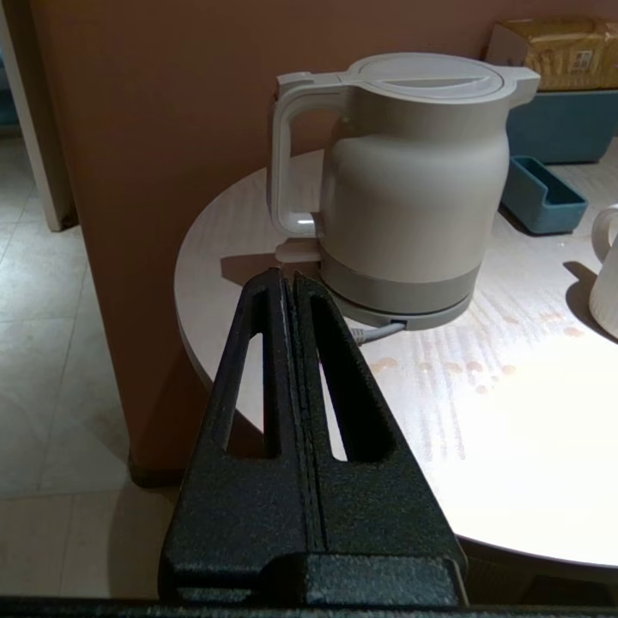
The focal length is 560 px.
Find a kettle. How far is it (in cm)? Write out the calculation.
Position in the image: (415, 180)
Endpoints: (268, 174), (496, 210)
Apparent size = √((496 - 268)² + (210 - 174)²) = 231 px
Real size ≈ 17.6 cm
Depth = focal length · real size / apparent size = 560 · 17.6 / 231 = 42.7 cm
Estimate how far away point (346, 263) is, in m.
0.45
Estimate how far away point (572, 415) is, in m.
0.39
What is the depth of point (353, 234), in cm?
43.1
